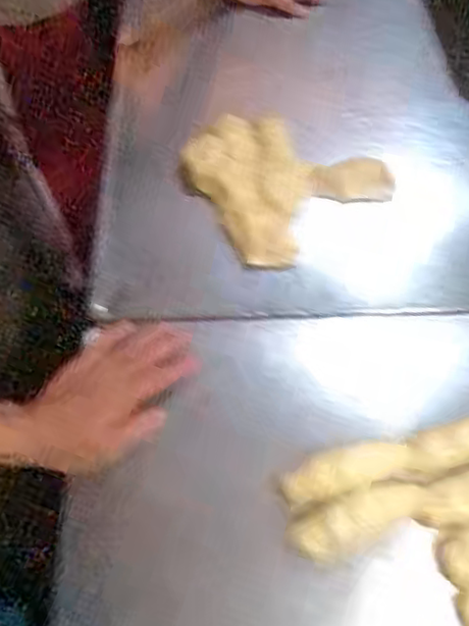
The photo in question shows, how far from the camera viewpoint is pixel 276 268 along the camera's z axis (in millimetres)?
671

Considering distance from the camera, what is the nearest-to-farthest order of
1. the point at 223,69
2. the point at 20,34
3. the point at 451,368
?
the point at 451,368, the point at 20,34, the point at 223,69

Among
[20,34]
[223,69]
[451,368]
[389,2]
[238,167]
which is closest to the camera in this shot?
[451,368]

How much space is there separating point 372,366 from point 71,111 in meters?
0.516

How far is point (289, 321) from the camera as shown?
25.76 inches

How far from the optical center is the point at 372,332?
64.9 centimetres

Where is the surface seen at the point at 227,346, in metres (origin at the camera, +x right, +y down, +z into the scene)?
(-0.005, 0.031, 0.638)

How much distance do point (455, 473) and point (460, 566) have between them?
0.070 metres

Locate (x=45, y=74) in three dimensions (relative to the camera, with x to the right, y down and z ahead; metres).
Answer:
(-0.240, -0.304, 0.854)

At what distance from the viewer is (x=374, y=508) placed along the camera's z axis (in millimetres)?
534

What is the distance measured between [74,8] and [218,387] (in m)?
0.523

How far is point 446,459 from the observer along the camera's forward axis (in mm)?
554

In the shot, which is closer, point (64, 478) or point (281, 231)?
point (64, 478)

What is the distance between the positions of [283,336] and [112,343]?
0.161m

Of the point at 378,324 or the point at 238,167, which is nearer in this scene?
the point at 378,324

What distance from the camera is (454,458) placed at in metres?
0.552

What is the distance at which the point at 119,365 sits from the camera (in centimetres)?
61.8

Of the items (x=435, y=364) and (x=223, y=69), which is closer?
(x=435, y=364)

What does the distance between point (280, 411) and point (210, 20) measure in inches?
23.63

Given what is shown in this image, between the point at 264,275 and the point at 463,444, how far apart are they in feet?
0.819

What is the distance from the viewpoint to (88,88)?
86.7 cm

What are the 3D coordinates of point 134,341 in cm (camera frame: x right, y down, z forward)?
(-9.2, 2.5, 63.6)

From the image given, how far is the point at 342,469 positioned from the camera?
55.3 centimetres
